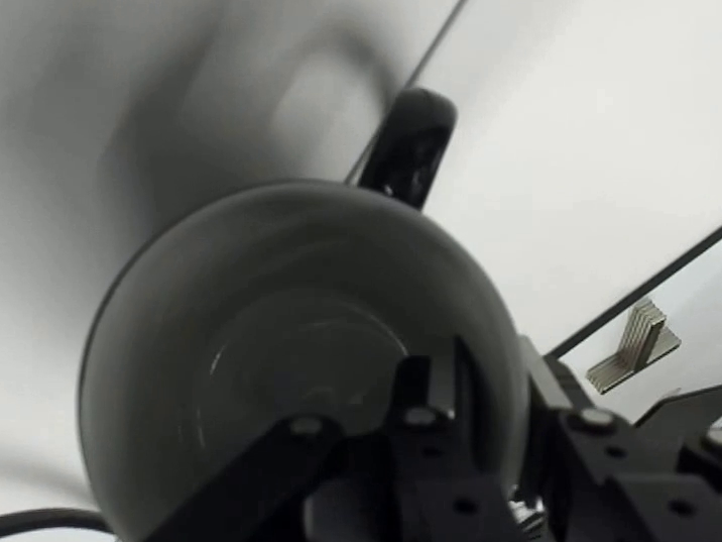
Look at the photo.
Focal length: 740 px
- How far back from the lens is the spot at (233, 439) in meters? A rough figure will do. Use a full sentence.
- The spot at (233, 439) sits 0.17 m from the camera.
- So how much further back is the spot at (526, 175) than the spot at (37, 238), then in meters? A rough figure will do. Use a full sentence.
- Behind the spot at (37, 238), at a greater camera distance, sits the spot at (526, 175), by 0.09 m.
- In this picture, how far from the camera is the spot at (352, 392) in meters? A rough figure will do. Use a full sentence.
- In camera coordinates, the spot at (352, 392) has a depth of 0.17 m.
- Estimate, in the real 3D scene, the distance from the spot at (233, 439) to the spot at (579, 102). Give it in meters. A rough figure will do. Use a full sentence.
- Between the spot at (233, 439) and the spot at (579, 102), the distance is 0.17 m.
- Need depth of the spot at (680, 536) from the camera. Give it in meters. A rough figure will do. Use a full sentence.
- Measured from the camera, the spot at (680, 536) is 0.09 m away.
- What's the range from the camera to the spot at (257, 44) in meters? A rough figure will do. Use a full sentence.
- From the look of it, the spot at (257, 44) is 0.18 m from the camera.
